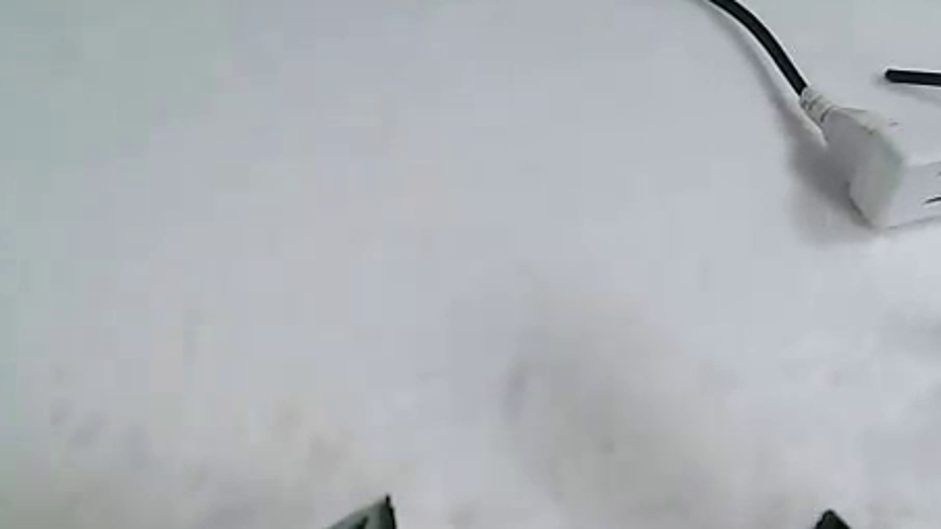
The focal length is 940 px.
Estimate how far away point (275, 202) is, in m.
0.271
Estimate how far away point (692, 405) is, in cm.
24.7
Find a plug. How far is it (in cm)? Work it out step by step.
Position in the image: (927, 166)
Edges: (902, 222), (918, 119)
Size in the image = sqrt((918 - 902)^2 + (222 - 119)^2) = 104 px
Actual size: about 3.0 cm
Depth = focal length * actual size / size in the image = 940 * 3.0 / 104 = 27.1 cm
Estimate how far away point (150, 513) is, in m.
0.223
